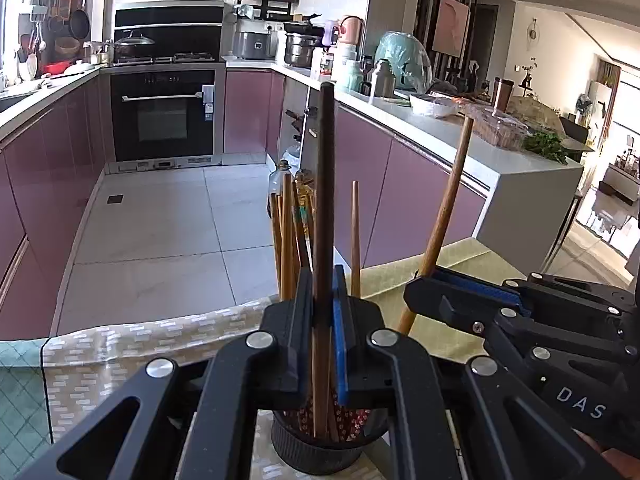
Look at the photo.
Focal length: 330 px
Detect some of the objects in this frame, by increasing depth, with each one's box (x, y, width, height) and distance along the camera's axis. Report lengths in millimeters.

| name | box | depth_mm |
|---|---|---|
| green leafy vegetable | [523, 131, 43, 33] | 881 |
| white bowl | [408, 93, 50, 25] | 1032 |
| metal thermos bottle | [492, 77, 22, 37] | 1084 |
| metal thermos bottle | [369, 58, 27, 42] | 1299 |
| black built-in oven | [111, 63, 114, 109] | 2055 |
| silver rice cooker | [233, 32, 38, 28] | 2185 |

